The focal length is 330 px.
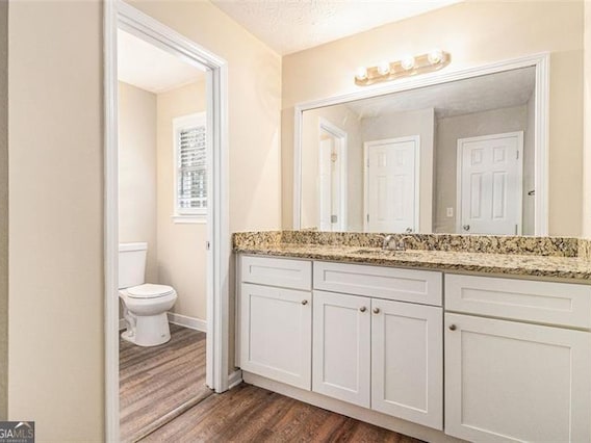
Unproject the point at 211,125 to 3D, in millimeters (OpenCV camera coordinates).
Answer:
(-531, -613, 2097)

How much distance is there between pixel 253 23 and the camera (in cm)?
219

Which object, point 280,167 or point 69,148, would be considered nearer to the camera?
point 69,148

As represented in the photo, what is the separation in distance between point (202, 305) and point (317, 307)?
170 centimetres

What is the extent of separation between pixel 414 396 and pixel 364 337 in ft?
1.16

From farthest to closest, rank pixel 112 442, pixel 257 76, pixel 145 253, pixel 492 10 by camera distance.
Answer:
1. pixel 145 253
2. pixel 257 76
3. pixel 492 10
4. pixel 112 442

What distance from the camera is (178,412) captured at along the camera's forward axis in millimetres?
1856

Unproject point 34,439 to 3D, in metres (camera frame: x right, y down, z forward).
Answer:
(-0.95, 0.80, 1.22)

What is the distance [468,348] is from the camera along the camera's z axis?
147 centimetres

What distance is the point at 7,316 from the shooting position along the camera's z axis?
1.14 meters

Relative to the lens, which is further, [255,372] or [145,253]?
[145,253]

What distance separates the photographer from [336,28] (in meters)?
2.23

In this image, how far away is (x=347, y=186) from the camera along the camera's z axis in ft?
8.01

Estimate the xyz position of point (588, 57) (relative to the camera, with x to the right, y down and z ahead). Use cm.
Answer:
(144, -81, 158)

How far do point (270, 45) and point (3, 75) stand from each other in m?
1.75

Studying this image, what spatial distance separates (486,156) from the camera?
76.2 inches

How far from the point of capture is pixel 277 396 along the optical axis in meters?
2.04

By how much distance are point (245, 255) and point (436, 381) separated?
1.30m

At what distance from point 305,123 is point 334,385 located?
6.02 feet

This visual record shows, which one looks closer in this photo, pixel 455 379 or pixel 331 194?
pixel 455 379

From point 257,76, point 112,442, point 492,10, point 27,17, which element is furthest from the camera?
point 257,76

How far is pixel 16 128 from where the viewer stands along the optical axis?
1173 mm

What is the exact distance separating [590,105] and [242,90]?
196 centimetres
